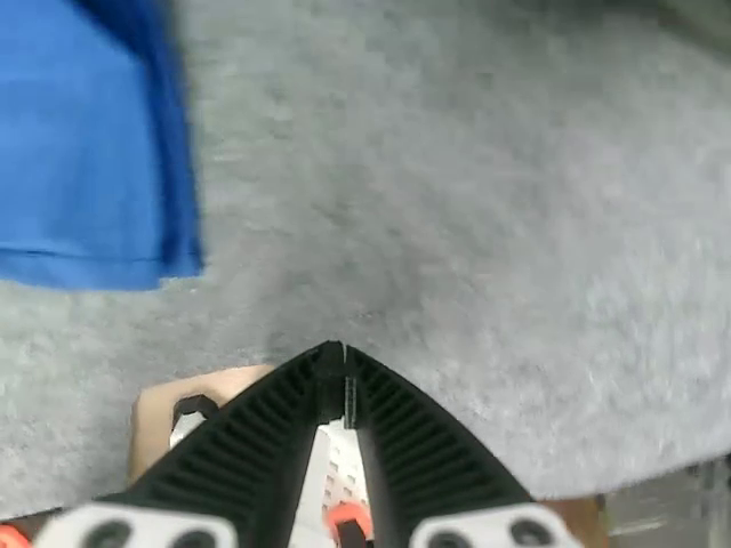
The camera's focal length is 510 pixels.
The blue shirt at (86, 150) and the surface at (118, 343) differ in depth, and the closer of them is the blue shirt at (86, 150).
The camera is separated from the surface at (484, 373) by 21.9cm.
Measured in 3D, the distance from the blue shirt at (86, 150) to the surface at (515, 305) is 17.2cm.
The estimated depth of the surface at (515, 305) from the camera is 20.6cm.
